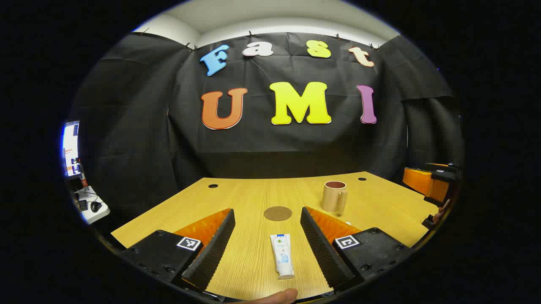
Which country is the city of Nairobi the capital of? Kenya
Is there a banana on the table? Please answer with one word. No
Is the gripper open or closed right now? The gripper is open.
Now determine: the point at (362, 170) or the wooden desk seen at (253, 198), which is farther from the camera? The point at (362, 170).
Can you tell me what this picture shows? A fisheye view of a wooden table with a mug, a round brown disc and a white tube on it, seen between gripper fingers, with colourful letters on a black curtain behind.
